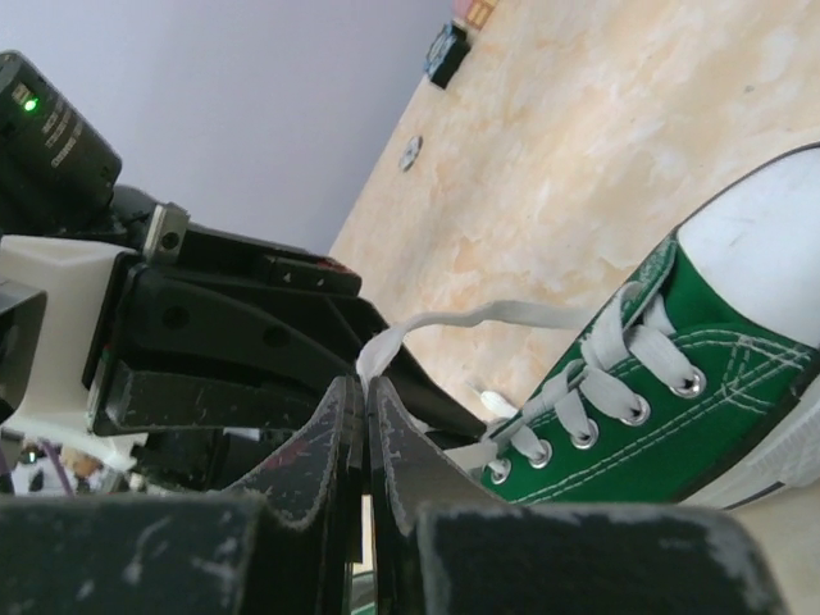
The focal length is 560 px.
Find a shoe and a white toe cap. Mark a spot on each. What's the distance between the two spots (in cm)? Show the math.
Shoe: pixel (737, 372), depth ≈ 15.1 cm
White toe cap: pixel (778, 242), depth ≈ 15.3 cm
Gap in the image plane ≈ 3.8 cm
Depth gap = 15.3 - 15.1 = 0.2 cm
Total distance = √(gap in the image plane² + depth gap²) = √(3.8² + 0.2²) = 3.8 cm
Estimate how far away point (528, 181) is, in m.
0.362
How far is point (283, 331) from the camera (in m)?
0.188
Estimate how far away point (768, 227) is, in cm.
15.7
